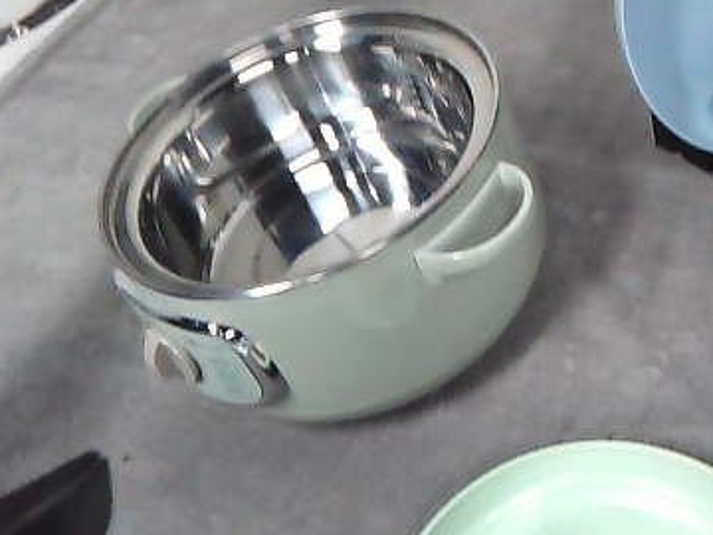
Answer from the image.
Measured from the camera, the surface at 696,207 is 55 centimeters away.
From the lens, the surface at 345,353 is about 46 centimeters away.
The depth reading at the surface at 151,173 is 54 centimeters.
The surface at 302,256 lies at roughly 60 centimeters from the camera.
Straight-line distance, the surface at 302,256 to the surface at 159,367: 14 centimeters.
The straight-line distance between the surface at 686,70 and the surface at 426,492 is 30 centimeters.
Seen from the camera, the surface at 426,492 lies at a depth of 49 centimeters.
